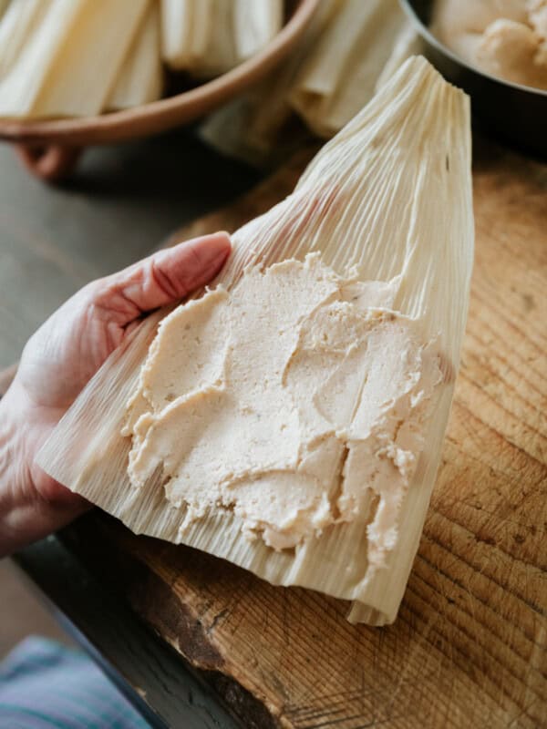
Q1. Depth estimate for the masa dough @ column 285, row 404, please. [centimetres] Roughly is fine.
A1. 36 centimetres

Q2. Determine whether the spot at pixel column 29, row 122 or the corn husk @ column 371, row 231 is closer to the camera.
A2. The corn husk @ column 371, row 231

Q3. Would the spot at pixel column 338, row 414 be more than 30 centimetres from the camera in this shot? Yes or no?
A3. Yes

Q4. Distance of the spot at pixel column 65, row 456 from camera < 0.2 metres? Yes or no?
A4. No

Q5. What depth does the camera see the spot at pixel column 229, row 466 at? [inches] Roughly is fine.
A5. 14 inches

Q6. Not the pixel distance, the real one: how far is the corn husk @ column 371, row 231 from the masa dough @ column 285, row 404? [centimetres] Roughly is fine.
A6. 7 centimetres

